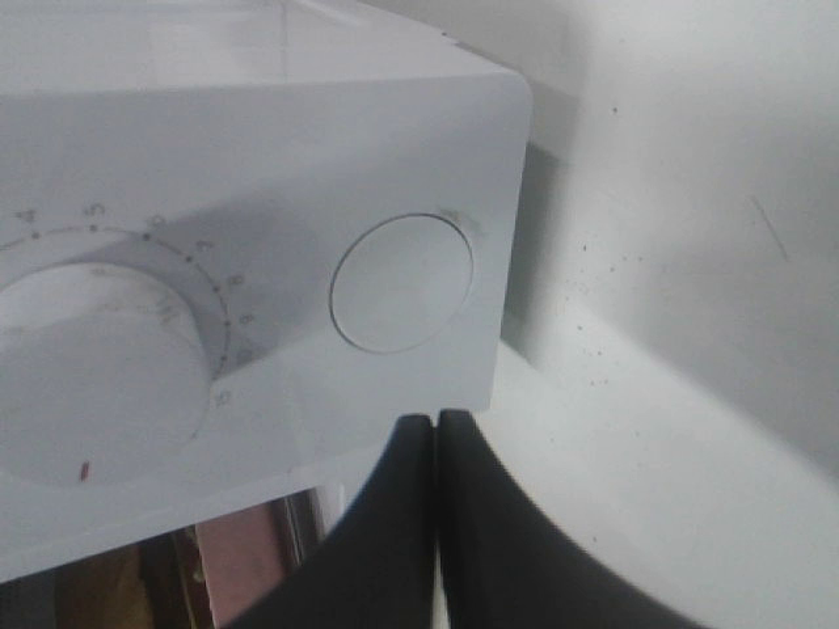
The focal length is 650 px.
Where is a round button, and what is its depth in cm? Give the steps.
Location: (400, 281)
Endpoints: (344, 340), (458, 226)
Size in the image = sqrt((458 - 344)^2 + (340 - 226)^2) = 161 px
Physical size: about 3.6 cm
Depth = focal length * physical size / size in the image = 650 * 3.6 / 161 = 14.5 cm
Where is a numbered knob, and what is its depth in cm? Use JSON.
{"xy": [98, 355], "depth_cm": 10.4}
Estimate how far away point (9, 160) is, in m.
0.101
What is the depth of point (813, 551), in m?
0.116
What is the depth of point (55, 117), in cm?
10.1
